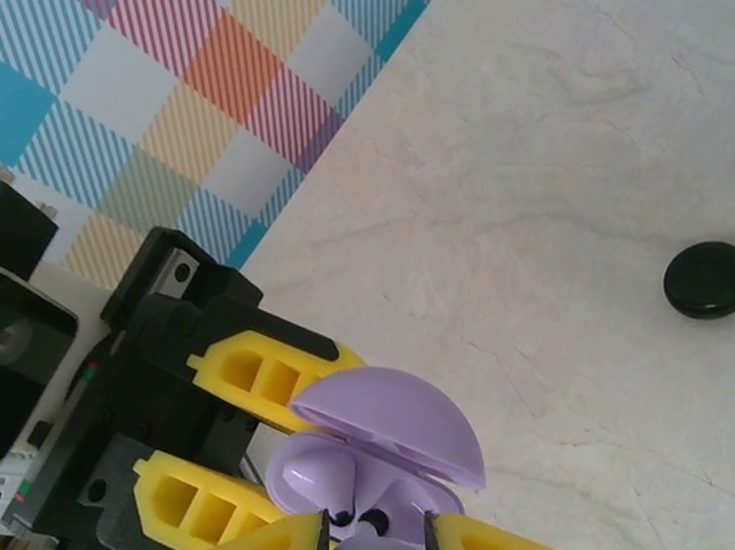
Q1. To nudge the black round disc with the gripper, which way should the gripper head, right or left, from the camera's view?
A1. Right

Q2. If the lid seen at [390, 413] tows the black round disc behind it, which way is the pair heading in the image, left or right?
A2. Left

